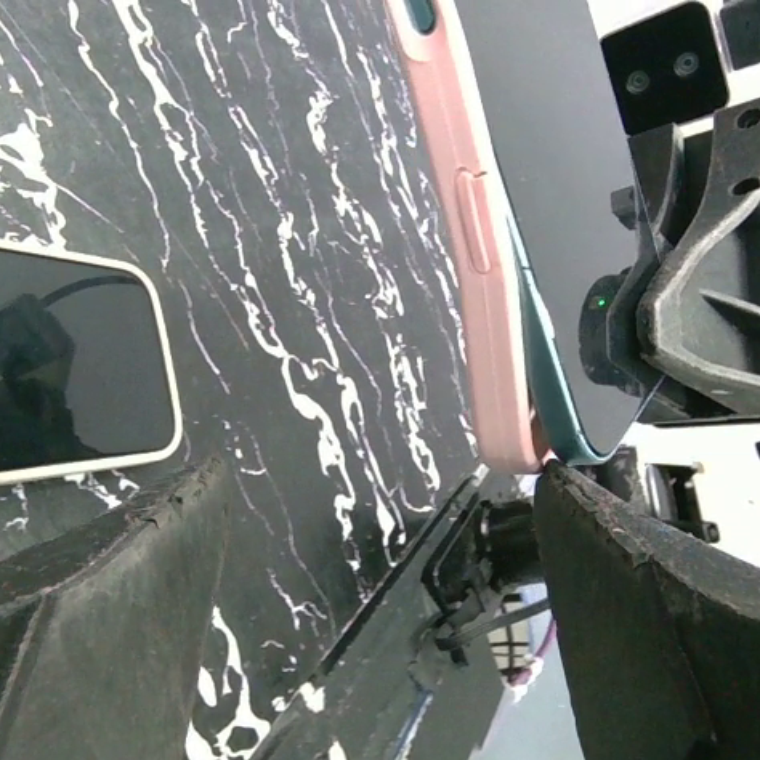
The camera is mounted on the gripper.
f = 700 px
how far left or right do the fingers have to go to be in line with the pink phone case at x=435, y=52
Right by 0.009 metres
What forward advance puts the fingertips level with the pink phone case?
0.033 metres
